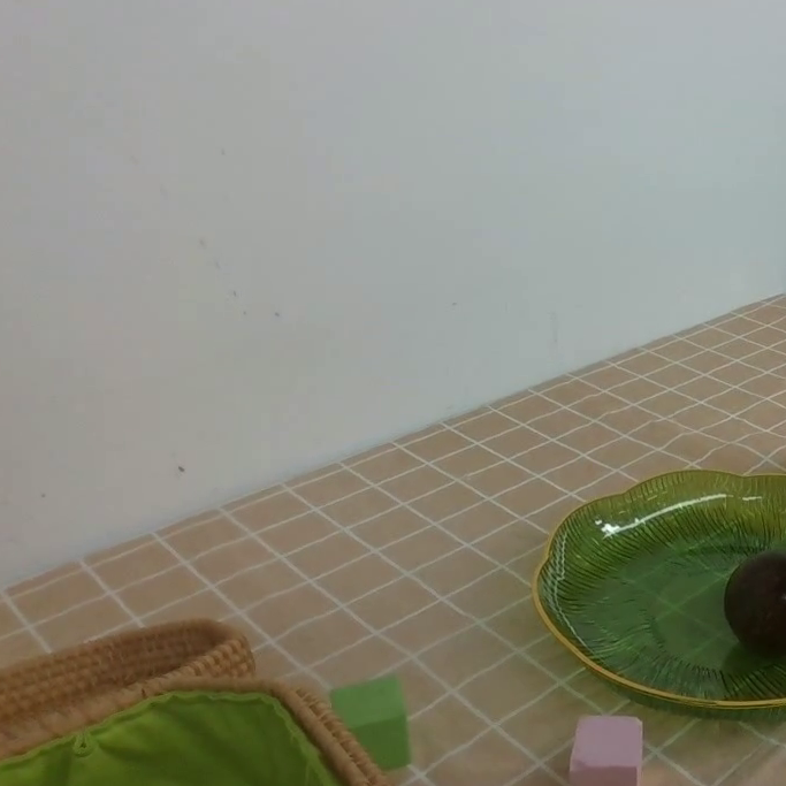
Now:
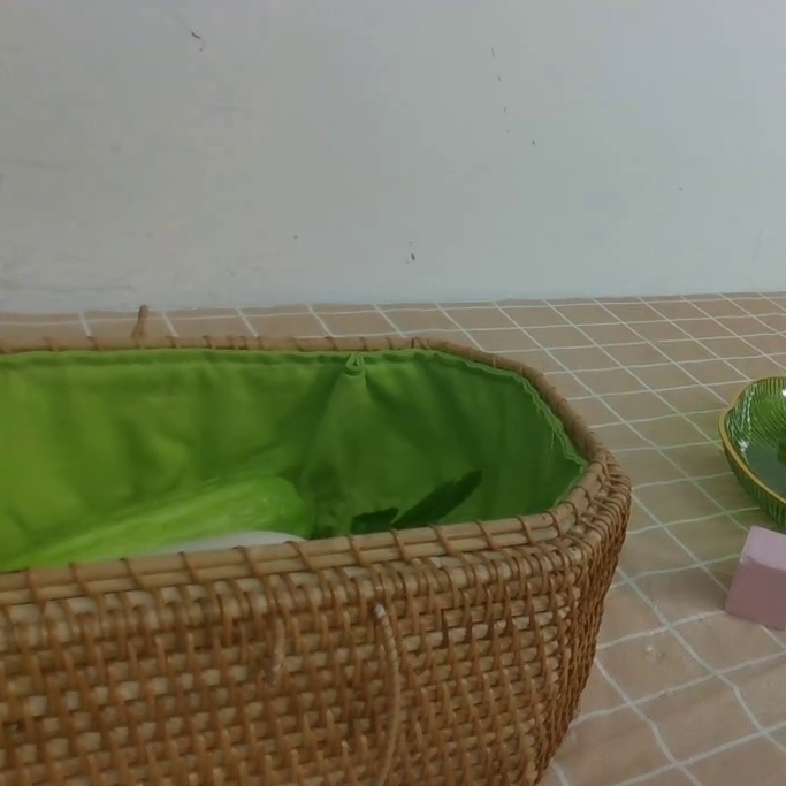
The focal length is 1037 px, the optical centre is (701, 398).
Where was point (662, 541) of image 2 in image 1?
[496, 747]
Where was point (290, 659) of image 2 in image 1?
out of view
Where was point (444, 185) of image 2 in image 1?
[193, 390]
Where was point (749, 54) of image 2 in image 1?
[485, 159]
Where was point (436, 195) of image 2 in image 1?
[187, 402]
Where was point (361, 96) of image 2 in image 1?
[68, 336]
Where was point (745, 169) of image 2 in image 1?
[516, 267]
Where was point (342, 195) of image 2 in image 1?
[80, 437]
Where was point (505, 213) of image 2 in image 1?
[271, 393]
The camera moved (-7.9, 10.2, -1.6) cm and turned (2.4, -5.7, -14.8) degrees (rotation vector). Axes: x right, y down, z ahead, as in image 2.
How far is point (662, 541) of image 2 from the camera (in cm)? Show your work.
Same point in image 1: (496, 747)
Lens distortion: small
With the camera's turn undone = (496, 747) rotated by (-2.4, 5.7, 14.8) degrees = (511, 738)
Shift in y = 738 - 541 = 197 px
Pixels from centre = 738 - 398 = 340 px
Depth = (focal length * move down - pixels from centre * move ahead) / shift = (1037 * 10.2 - 340 * (-1.6)) / 197 = (10577.4 - (-544)) / 197 = 11121.4 / 197 = 56.5 cm
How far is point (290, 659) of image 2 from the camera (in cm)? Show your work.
Same point in image 1: out of view, so can't triangulate
Estimated depth ~ 30.3 cm
